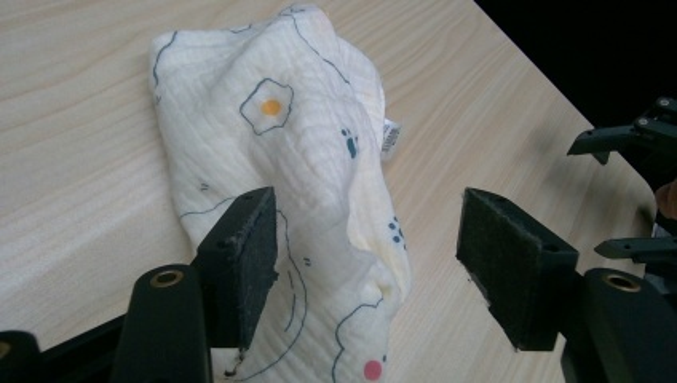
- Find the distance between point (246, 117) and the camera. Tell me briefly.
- Maybe 15.8 centimetres.
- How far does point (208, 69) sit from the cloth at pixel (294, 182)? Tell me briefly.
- Best guess: 7.8 centimetres.
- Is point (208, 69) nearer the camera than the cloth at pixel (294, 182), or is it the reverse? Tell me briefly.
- Going with the cloth at pixel (294, 182).
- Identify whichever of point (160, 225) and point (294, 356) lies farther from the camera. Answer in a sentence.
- Point (160, 225) is more distant.
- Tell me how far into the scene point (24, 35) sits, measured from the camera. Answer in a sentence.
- It's roughly 17.1 centimetres from the lens.
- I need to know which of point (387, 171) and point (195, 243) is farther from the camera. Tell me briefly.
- Farther: point (387, 171)
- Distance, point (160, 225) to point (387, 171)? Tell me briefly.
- Approximately 13.7 centimetres.
